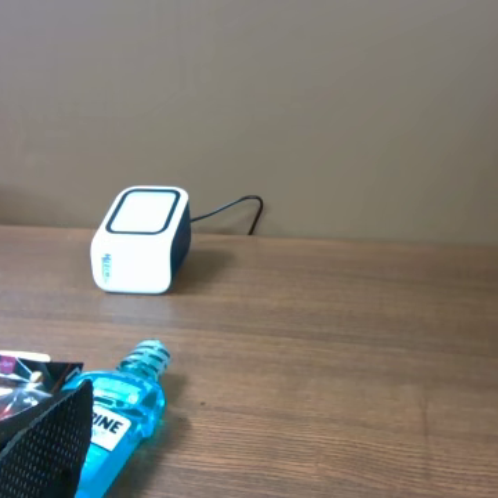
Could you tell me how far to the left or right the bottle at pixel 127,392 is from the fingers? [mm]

Left 123mm.

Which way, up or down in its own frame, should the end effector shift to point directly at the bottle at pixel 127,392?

Down.

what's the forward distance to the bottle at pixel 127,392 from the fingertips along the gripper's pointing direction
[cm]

About 16.3cm.

